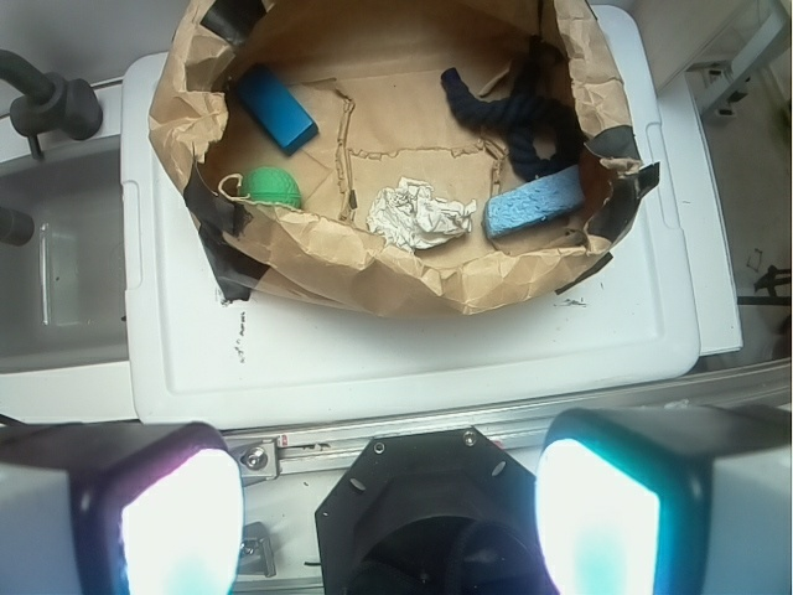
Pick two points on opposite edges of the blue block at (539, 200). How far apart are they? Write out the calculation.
Real size: about 7.0 cm
Opposite edges: (483, 222), (580, 185)
Size in pixels = sqrt((580 - 483)^2 + (222 - 185)^2) = 104 px
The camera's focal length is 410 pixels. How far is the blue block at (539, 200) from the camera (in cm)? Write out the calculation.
Depth = focal length * real size / size in pixels = 410 * 7.0 / 104 = 27.6 cm
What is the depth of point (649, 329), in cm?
29.4
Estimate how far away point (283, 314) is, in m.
0.303
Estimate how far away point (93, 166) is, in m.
0.339
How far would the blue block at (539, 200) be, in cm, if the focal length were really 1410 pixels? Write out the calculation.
Depth = focal length * real size / size in pixels = 1410 * 7.0 / 104 = 94.9 cm
